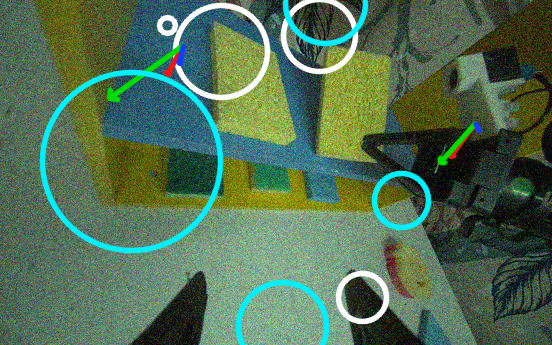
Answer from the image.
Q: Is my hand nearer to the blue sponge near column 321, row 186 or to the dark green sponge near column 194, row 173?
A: the dark green sponge
